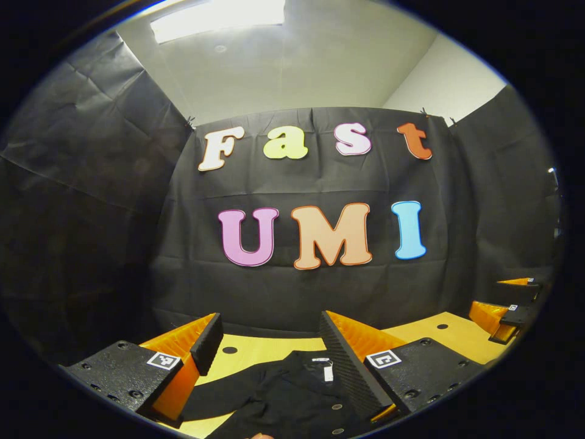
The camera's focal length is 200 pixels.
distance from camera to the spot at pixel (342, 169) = 82 centimetres
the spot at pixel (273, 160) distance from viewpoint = 90 centimetres
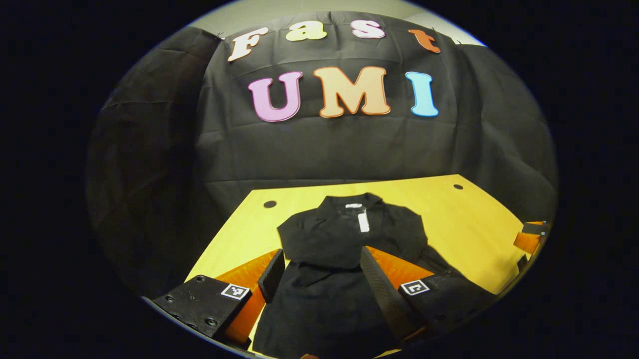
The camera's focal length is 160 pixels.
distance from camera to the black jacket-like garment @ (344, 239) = 34 centimetres
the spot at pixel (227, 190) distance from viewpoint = 88 centimetres
